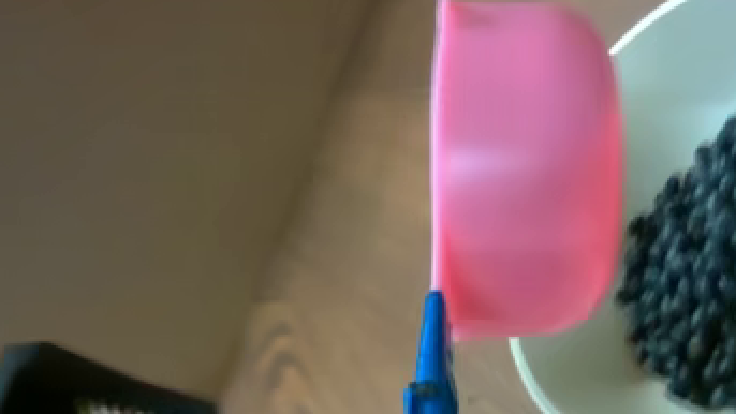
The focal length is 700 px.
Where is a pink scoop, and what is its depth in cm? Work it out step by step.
Location: (524, 89)
Edge pixels: (432, 167), (623, 167)
Apparent size = 623 - 432 = 191 px
Actual size ~ 3.4 cm
Depth = focal length * actual size / apparent size = 700 * 3.4 / 191 = 12.5 cm
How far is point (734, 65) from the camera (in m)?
0.264
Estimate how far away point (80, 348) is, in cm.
89.9
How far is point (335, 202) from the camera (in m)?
0.807
